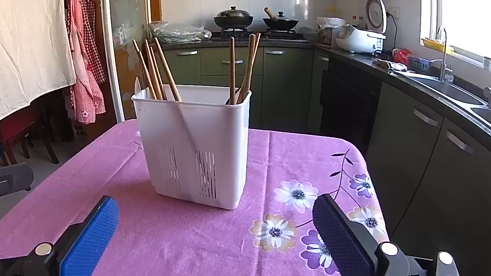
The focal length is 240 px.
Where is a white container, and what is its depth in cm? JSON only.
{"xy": [194, 140], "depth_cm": 28.3}
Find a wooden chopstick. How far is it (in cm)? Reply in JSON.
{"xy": [176, 95], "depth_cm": 29.4}
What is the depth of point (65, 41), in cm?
102.7
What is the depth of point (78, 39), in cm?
105.3
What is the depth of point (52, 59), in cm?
104.6
